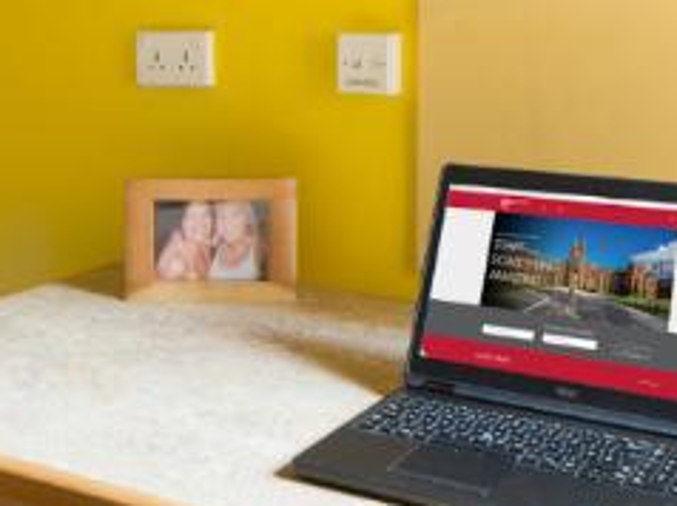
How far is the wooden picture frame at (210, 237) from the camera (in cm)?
187.3
